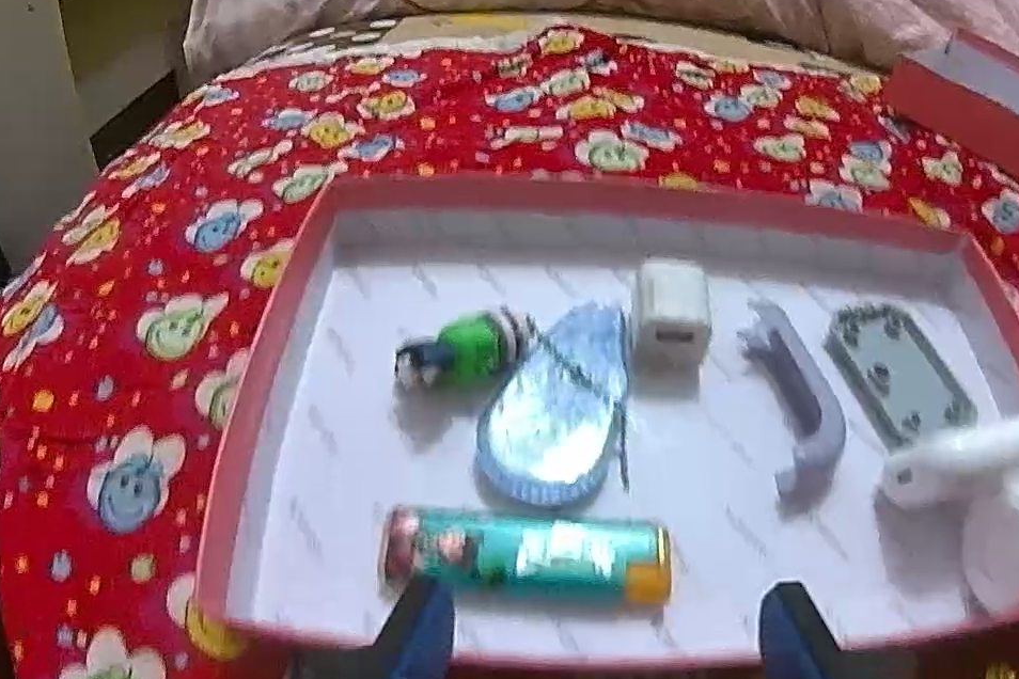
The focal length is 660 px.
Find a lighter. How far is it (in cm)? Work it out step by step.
Location: (584, 559)
Endpoints: (385, 542), (670, 566)
Span in the image = √((670 - 385)² + (566 - 542)²) = 286 px
Actual span ≈ 7.8 cm
Depth = focal length × actual span / span in the image = 660 × 7.8 / 286 = 18.0 cm
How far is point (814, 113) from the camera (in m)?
0.429
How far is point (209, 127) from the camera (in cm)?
35.9
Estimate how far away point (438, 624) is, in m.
0.112
